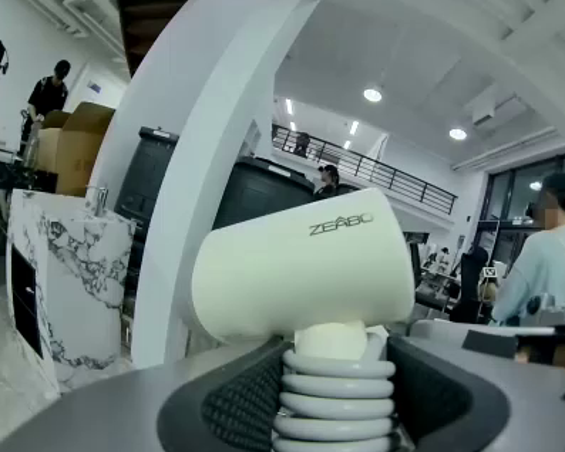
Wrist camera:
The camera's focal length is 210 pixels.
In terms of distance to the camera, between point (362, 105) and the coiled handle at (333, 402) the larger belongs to point (362, 105).
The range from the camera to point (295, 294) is 8.8 cm.
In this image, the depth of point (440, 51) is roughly 300.7 cm.
